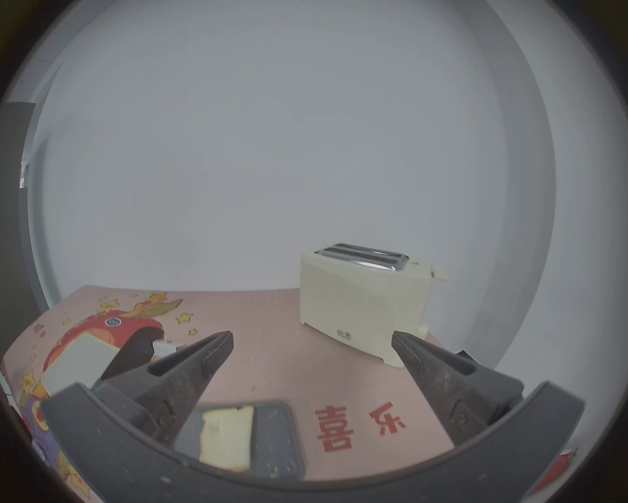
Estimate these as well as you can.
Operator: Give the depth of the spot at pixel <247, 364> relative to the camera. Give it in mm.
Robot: 237 mm
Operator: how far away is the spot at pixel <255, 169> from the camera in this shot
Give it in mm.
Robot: 393 mm
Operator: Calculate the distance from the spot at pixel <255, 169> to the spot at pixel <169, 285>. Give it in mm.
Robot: 431 mm
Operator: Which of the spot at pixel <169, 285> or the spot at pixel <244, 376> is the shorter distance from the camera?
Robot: the spot at pixel <244, 376>
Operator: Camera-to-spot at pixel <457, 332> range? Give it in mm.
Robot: 728 mm
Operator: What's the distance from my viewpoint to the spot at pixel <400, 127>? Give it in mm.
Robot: 417 mm
